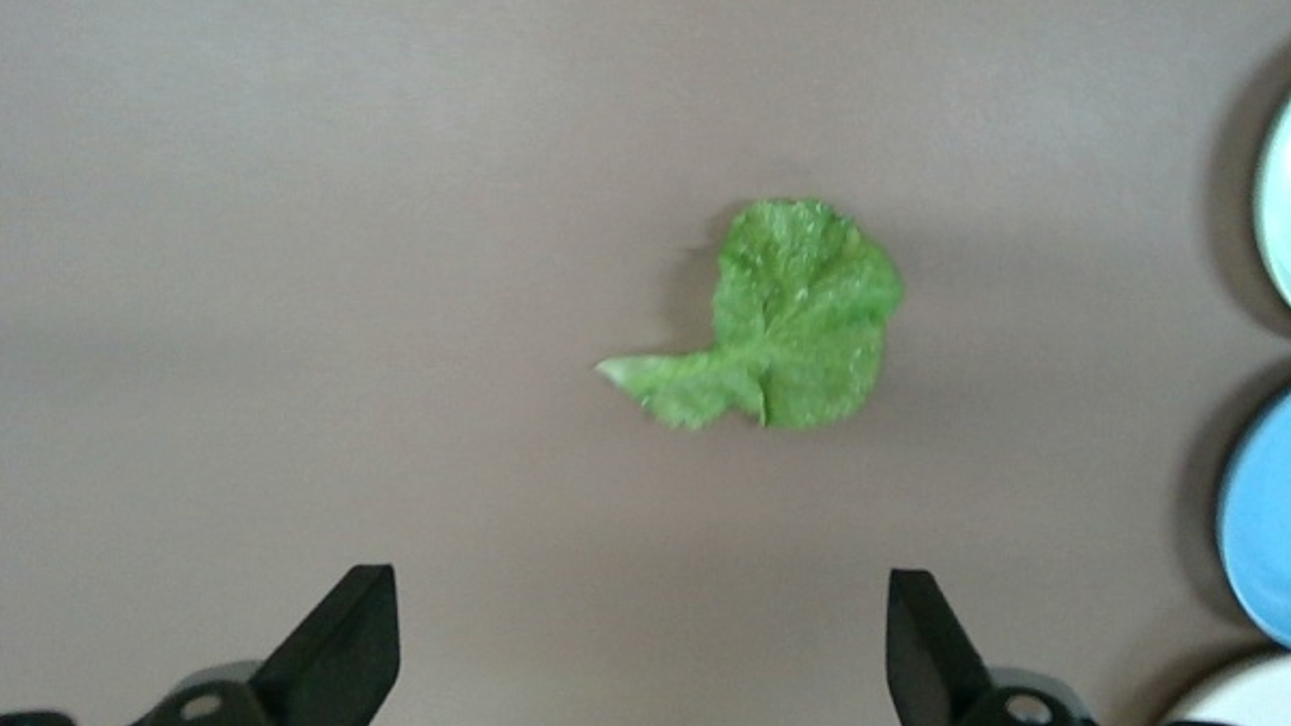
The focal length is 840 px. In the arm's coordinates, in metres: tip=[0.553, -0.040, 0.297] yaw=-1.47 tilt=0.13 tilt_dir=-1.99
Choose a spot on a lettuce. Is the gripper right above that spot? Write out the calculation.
Lettuce: at (808, 291)
Where the gripper would land: (614, 332)
Error right in the image ≈ 0.107 m
Error up in the image ≈ 0.021 m
Image right, in the arm's axes = (cos(yaw), sin(yaw)) = (cos(-1.47), sin(-1.47)) = (0.101, -0.995)
Image up, in the arm's axes = (-sin(yaw), cos(yaw)) = (0.995, 0.101)
Move = error right × image right + error up × image up = 0.107 × (0.101, -0.995) + 0.021 × (0.995, 0.101) = (0.032, -0.104) m
Goal = tip + move = (0.553, -0.040) + (0.032, -0.104) = (0.585, -0.144) m
Distance to move = √(0.032² + (-0.104)²) = 0.109 m
Lined up (within 0.02 m)? 0.109 ≥ 0.02, so no
